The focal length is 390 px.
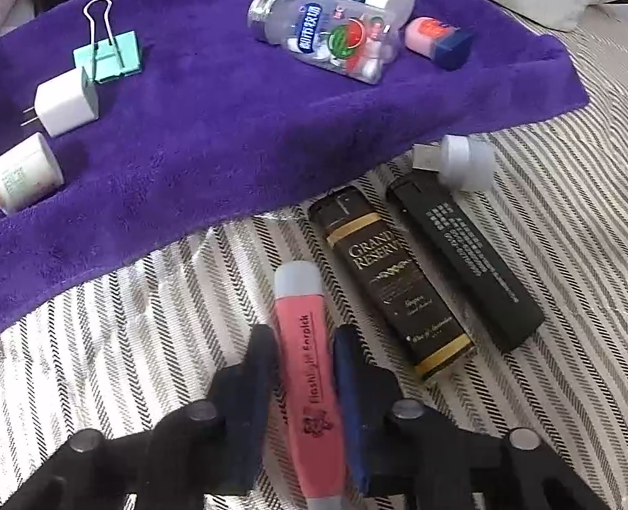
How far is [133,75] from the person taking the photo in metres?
0.187

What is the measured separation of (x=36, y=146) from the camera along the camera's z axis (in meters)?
0.128

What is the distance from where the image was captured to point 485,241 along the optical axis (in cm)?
13.5

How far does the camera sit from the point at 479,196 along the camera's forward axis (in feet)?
0.514

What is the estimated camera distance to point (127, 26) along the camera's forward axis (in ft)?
0.698

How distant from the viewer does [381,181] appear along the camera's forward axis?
0.518ft

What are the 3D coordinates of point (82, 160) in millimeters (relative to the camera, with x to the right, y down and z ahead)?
(-110, -44, 155)

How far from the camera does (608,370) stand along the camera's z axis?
117mm

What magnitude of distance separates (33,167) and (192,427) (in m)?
0.130

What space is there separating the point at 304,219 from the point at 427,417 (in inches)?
3.66

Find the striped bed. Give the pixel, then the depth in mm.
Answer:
(592, 430), 107 mm

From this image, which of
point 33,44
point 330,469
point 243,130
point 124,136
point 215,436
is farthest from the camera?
point 33,44

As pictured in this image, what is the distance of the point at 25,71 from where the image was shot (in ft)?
0.605

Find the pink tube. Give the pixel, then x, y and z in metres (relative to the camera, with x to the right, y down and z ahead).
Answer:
(308,392), at (-0.001, 0.041, 0.110)

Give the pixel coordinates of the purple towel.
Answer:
[195,129]

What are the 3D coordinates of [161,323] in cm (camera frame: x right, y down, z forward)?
(-5.4, 2.5, 12.8)

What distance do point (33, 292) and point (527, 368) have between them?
190 mm

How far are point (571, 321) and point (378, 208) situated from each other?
9.3cm

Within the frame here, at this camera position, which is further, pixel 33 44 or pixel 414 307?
pixel 33 44

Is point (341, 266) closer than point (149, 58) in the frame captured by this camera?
Yes
